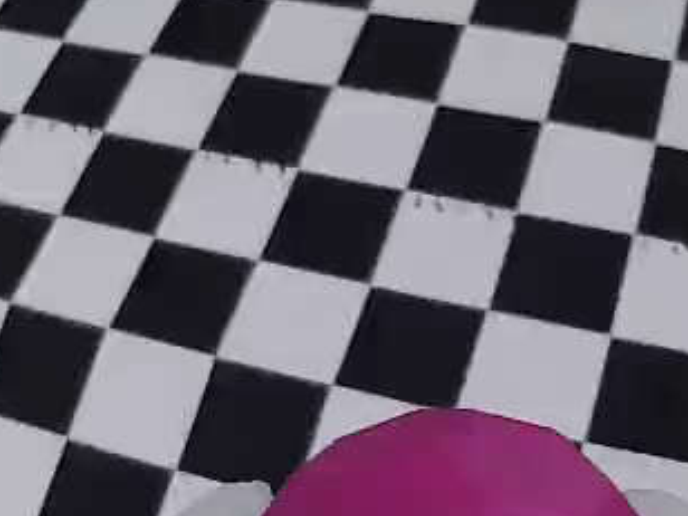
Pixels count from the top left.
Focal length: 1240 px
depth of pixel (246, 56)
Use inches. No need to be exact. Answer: 9
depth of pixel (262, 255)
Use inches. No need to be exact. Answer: 8
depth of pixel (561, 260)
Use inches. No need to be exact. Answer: 8
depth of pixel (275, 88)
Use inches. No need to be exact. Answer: 9
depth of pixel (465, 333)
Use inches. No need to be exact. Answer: 8
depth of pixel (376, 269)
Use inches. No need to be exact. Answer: 8
